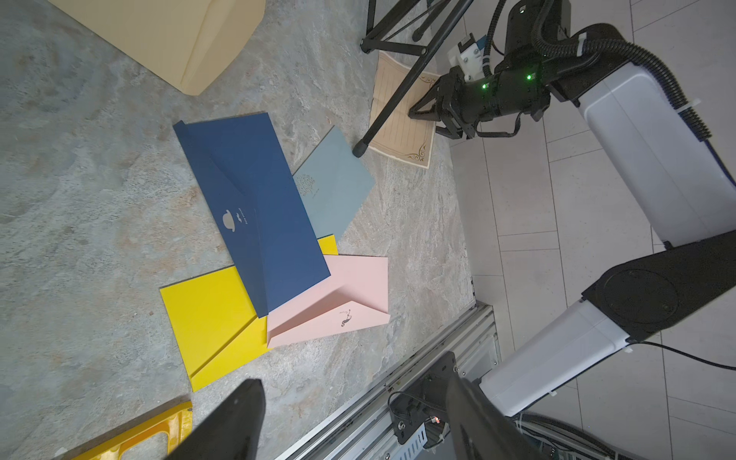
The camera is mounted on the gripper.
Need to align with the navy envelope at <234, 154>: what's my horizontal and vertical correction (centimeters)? 14.8cm left, 3.7cm up
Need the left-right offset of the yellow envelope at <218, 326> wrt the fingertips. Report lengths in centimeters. 15.6cm left
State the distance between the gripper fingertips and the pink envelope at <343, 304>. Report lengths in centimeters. 27.1cm
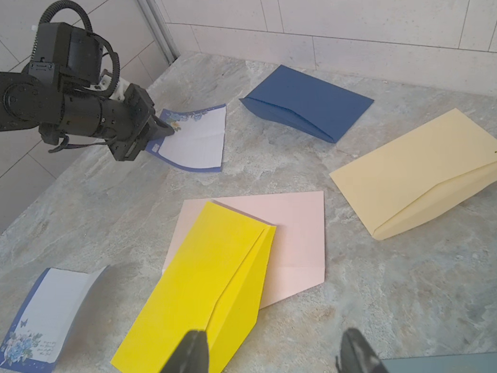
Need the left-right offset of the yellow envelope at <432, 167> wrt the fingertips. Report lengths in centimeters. 22.2cm right
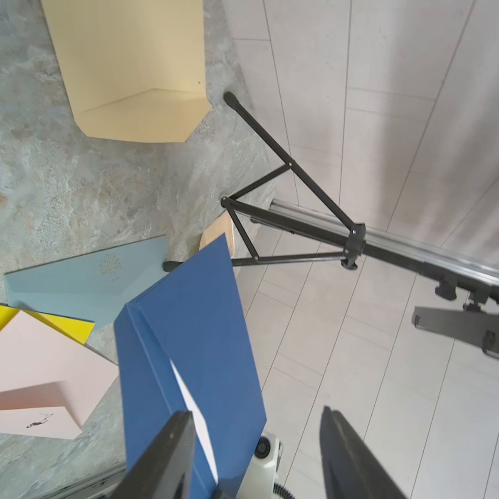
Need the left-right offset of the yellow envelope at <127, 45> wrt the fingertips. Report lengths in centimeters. 14.2cm left
